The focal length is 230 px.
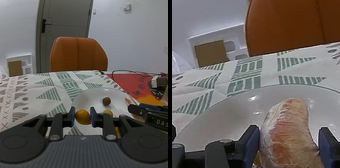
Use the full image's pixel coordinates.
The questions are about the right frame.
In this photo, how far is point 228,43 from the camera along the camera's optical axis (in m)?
1.739

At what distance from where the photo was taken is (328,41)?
71.6 cm

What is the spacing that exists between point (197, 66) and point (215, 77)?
142.3 cm

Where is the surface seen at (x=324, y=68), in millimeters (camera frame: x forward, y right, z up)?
(376, 114, 27)

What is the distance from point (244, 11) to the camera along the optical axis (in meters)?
1.638

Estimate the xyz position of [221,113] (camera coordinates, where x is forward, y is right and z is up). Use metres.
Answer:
(0.286, -0.043, -0.036)

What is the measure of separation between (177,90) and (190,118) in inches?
4.78

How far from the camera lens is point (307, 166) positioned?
0.347 feet

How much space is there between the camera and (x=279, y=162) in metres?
0.110

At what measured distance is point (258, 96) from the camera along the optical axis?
29.3 centimetres

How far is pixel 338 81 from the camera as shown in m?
0.323

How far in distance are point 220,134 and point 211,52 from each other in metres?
1.543

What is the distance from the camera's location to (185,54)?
1849mm

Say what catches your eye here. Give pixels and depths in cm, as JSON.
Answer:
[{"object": "wrapped pomelo wedge", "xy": [291, 147], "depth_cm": 11.4}, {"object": "white plate", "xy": [233, 115], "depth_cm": 28.6}]

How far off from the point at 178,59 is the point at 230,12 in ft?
1.743

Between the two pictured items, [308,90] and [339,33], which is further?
[339,33]
